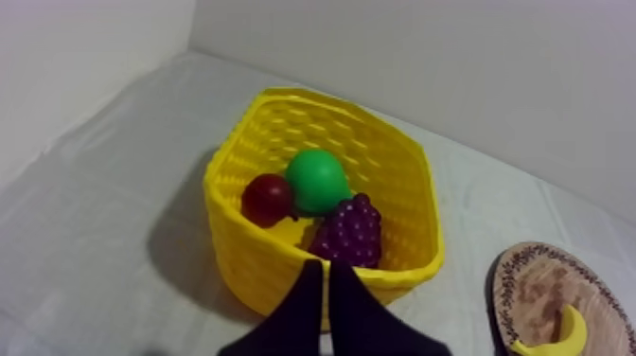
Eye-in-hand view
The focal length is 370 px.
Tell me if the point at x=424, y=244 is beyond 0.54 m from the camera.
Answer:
No.
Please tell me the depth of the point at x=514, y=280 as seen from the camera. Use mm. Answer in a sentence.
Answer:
From the viewpoint of this photo, the point at x=514, y=280 is 372 mm away.
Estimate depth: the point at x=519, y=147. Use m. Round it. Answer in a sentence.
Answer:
Looking through the camera, the point at x=519, y=147 is about 0.60 m away.
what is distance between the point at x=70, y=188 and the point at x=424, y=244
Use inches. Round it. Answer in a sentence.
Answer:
The point at x=424, y=244 lies at a distance from the point at x=70, y=188 of about 14 in.
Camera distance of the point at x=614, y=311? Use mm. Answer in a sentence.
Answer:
The point at x=614, y=311 has a depth from the camera of 362 mm.
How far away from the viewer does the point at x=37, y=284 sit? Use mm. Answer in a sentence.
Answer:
The point at x=37, y=284 is at a depth of 235 mm.
